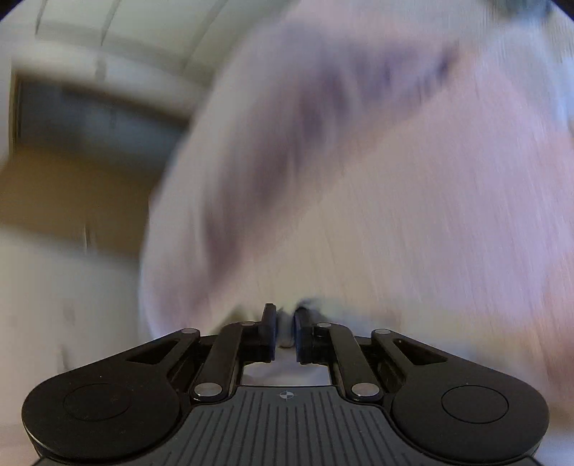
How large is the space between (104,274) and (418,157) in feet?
6.388

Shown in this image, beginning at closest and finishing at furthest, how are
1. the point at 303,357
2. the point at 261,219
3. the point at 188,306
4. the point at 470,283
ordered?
the point at 303,357 → the point at 470,283 → the point at 261,219 → the point at 188,306

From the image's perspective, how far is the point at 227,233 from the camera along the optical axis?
37.1 centimetres

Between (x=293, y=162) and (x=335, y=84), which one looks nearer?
(x=335, y=84)

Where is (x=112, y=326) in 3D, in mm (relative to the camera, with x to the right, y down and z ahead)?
(-1136, 518, 1507)

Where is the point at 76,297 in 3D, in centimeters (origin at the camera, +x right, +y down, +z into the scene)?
(-136.8, 32.3, 139.8)

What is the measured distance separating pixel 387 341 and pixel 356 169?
0.586 feet

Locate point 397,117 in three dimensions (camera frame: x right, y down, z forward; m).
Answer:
(0.101, -0.113, 0.193)

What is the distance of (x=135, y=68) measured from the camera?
121.7 centimetres

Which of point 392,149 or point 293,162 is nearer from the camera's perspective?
point 392,149

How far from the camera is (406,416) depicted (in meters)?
0.044

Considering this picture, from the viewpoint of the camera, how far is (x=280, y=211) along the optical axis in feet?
0.989

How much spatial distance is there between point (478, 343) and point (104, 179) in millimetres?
2296

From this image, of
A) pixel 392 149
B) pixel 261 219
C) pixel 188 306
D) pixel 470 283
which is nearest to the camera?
pixel 470 283

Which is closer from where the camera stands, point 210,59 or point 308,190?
point 308,190

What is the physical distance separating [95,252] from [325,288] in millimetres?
1900

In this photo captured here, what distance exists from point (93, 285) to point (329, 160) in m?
1.856

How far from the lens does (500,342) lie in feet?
0.359

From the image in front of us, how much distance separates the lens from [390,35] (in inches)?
6.53

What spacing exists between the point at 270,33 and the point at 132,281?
6.068 feet

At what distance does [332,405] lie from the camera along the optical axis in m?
0.052

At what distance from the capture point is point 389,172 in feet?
0.643

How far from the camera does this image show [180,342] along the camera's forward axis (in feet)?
0.263
